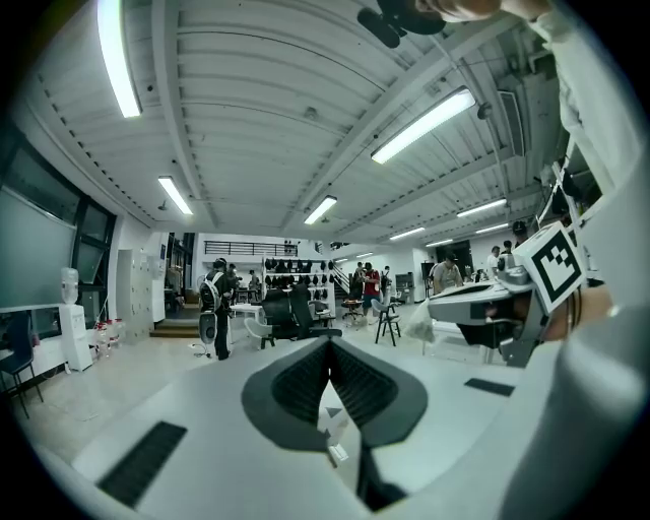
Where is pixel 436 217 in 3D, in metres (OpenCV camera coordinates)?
(3.365, -1.343, 3.972)

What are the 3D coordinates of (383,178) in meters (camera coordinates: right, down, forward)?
(1.003, -1.453, 2.369)

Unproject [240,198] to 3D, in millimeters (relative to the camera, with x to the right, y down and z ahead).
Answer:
(-1702, -1268, 2702)

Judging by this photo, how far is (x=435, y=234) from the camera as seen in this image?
471.1 cm

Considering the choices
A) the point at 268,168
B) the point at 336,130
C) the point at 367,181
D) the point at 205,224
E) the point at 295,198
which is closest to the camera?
the point at 336,130

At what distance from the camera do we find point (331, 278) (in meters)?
4.475

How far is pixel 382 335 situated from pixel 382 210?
285.0 cm

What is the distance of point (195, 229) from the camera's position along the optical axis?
131.95 inches

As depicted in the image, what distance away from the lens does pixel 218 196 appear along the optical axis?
249.2 centimetres

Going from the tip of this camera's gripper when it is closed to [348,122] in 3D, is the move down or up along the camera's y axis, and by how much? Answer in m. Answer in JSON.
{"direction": "up", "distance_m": 1.604}

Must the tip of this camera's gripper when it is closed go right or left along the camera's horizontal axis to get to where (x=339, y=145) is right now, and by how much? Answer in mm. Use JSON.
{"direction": "right", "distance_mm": 172}

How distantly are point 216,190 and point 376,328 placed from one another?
4.408 m

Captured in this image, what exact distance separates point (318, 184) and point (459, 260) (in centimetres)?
590.5

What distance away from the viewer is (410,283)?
4.714 metres

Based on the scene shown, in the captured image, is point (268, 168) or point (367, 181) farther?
point (367, 181)

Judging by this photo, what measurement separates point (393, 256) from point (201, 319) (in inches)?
208.85

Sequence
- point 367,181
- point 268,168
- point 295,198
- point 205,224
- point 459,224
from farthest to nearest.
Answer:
point 459,224 > point 205,224 > point 295,198 > point 367,181 > point 268,168

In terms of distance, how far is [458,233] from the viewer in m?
4.294

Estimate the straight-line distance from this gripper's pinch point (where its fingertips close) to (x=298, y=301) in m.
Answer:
2.064

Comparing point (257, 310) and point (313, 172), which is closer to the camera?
point (313, 172)

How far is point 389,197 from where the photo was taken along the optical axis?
301.6cm

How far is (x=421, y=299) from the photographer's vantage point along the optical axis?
4.742 meters

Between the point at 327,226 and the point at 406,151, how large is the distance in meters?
2.943

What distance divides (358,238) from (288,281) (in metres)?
2.535

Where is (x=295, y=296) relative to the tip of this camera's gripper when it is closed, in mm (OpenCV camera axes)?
(-433, 425, 1975)

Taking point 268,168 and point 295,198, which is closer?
point 268,168

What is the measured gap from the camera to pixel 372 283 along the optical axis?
11.887 feet
